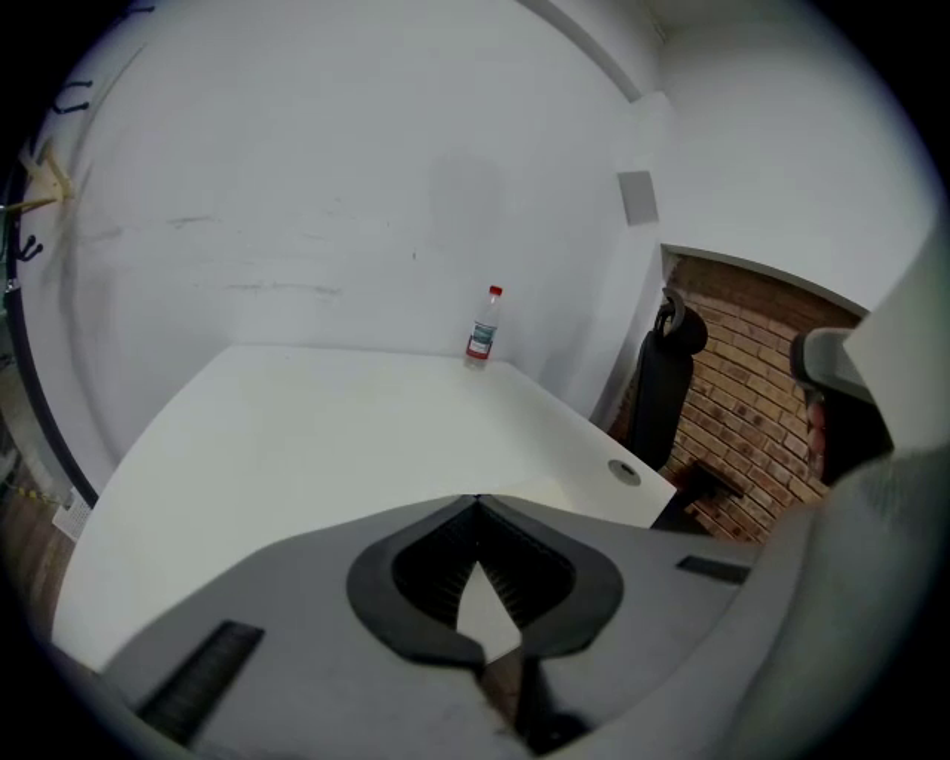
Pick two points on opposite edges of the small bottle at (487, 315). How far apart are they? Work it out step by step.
True span ≈ 22.2 cm
Edge pixels: (474, 365), (495, 286)
Span in pixels = √((495 - 474)² + (365 - 286)²) = 82 px
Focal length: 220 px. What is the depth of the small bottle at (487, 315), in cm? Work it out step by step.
Depth = focal length · true span / span in pixels = 220 · 22.2 / 82 = 59.6 cm
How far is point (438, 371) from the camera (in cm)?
56.2
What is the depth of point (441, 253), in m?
0.548
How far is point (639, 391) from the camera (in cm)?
50.7
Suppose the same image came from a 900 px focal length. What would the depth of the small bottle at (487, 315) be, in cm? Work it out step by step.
Depth = focal length · true span / span in pixels = 900 · 22.2 / 82 = 243.7 cm
